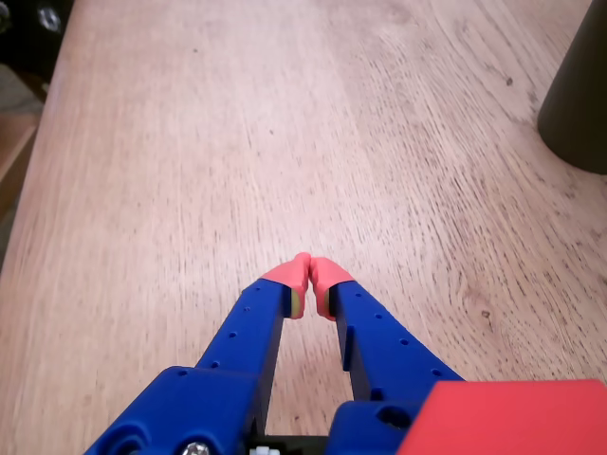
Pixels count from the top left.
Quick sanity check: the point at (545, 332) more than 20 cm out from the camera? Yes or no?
yes
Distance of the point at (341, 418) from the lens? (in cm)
9.3 cm
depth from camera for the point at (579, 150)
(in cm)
30.4 cm
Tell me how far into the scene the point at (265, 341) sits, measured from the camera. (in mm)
125 mm
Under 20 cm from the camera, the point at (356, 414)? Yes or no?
yes
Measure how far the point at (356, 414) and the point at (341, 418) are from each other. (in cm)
0.2 cm
